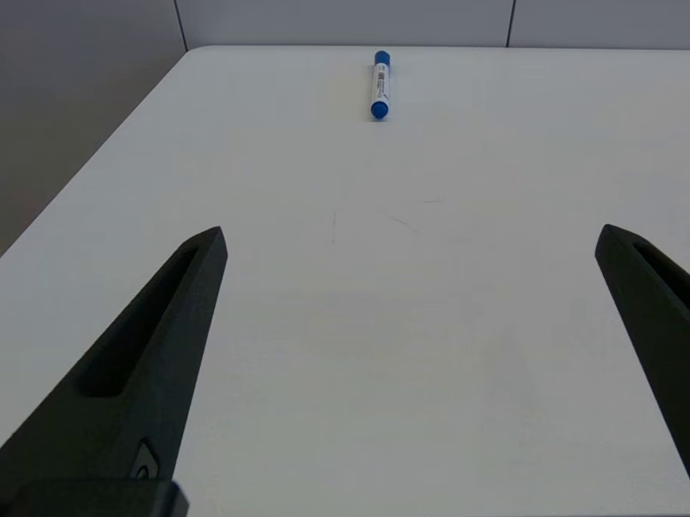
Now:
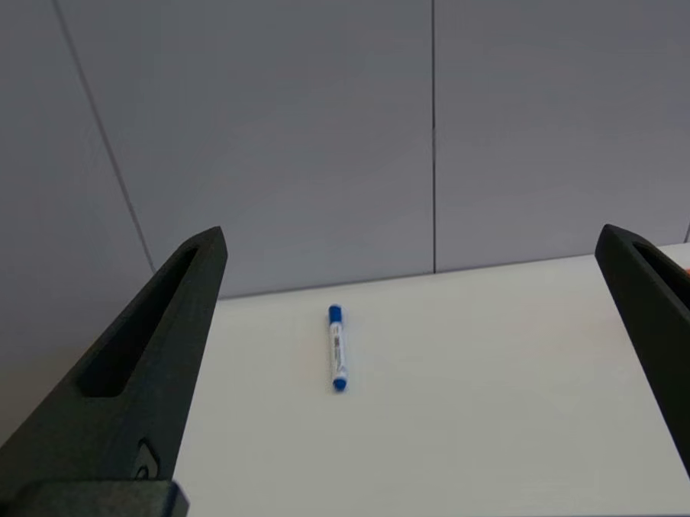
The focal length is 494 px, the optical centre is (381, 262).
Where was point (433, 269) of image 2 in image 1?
[507, 42]
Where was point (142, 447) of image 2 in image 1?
on the gripper
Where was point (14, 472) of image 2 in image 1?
on the gripper
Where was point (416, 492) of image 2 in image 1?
[463, 205]
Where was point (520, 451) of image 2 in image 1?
[604, 189]
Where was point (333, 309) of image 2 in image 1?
[380, 54]
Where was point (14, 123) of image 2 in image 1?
out of view
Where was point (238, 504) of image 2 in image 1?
[236, 191]
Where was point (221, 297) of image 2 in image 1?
[250, 41]
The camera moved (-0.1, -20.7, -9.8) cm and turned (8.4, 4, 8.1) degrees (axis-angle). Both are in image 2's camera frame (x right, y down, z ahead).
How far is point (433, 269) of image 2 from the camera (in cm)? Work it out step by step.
In image 1: (507, 42)
Lens distortion: small
Corrected for the turn = (507, 42) rotated by (-8.4, -4, -8.1) degrees = (440, 114)
Shift in y = 114 − 269 = -155 px
Pixels from centre = 114 − 262 = -148 px
Depth = (focal length × move down − pixels from centre × move ahead) / shift = (494 × (-20.7) − (-148) × (-9.8)) / (-155) = (-10225.8 − 1450.4) / (-155) = -11676.2 / (-155) = 75.3 cm
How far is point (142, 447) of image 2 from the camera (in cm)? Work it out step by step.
In image 1: it moves with the camera, so can't triangulate
Estimated depth ≈ 7.4 cm
